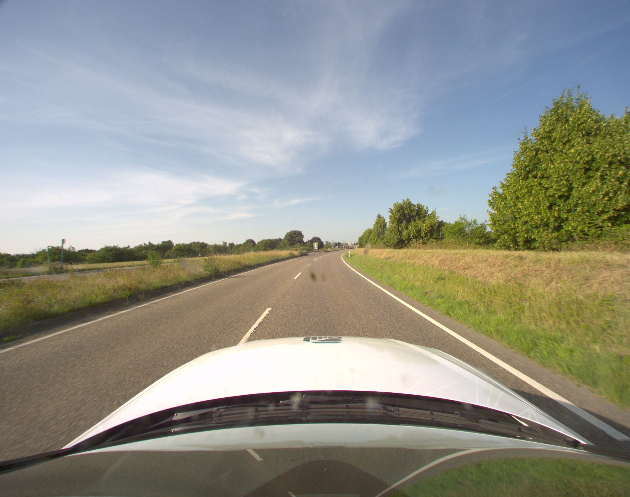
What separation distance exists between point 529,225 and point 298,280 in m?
9.12

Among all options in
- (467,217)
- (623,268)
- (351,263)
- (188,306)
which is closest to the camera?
(623,268)

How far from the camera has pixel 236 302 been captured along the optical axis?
668 centimetres

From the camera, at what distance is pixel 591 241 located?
6773mm

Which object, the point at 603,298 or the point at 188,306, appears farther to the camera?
the point at 188,306

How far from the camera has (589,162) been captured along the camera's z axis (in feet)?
24.7

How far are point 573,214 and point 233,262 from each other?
1732 cm

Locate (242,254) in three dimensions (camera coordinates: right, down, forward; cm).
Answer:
(-767, 77, 2357)

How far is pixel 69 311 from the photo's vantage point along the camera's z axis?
17.2ft

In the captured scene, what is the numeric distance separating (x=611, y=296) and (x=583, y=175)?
615cm

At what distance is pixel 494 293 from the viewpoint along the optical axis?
18.1 ft

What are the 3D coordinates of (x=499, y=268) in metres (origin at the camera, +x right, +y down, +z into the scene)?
(5.22, 0.61, 6.83)

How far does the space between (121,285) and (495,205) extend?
13894 mm

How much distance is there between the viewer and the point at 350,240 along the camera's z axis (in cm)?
6243

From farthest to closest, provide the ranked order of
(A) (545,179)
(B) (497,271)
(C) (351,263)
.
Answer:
(C) (351,263)
(A) (545,179)
(B) (497,271)

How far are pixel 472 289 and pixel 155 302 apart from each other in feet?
28.8

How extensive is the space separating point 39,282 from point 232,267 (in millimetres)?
8416

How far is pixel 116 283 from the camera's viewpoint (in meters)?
7.47

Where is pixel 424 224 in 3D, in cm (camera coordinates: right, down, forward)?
(969, -210, 2174)

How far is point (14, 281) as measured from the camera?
7090 millimetres

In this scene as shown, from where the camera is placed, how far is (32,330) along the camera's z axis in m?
4.36

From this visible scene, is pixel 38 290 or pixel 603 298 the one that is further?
pixel 38 290

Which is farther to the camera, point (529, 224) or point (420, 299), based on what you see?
point (529, 224)
